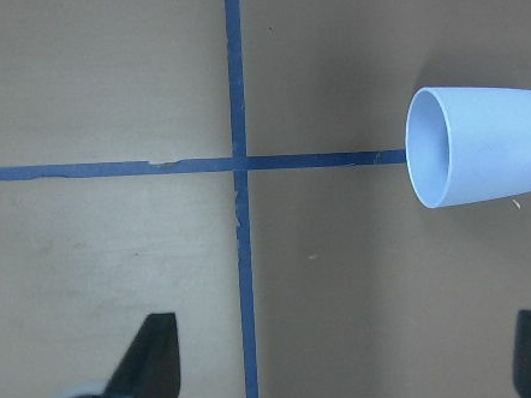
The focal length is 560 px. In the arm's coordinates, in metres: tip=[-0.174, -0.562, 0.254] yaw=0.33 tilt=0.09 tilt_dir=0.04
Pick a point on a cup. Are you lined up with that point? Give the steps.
Cup: pixel (481, 143)
Where the gripper would land: (299, 163)
Error right in the image: about 0.104 m
Error up in the image: about 0.023 m
Image right, in the arm's axes = (cos(yaw), sin(yaw)) = (cos(0.33), sin(0.33)) = (0.946, 0.324)
Image up, in the arm's axes = (-sin(yaw), cos(yaw)) = (-0.324, 0.946)
Move = error right * image right + error up * image up = 0.104 * (0.946, 0.324) + 0.023 * (-0.324, 0.946) = (0.091, 0.055) m
Goal = tip + move = (-0.174, -0.562) + (0.091, 0.055) = (-0.083, -0.507) m
Length of the move = sqrt(0.091^2 + 0.055^2) = 0.106 m
Lined up (within 0.02 m)? 0.106 >= 0.02, so no
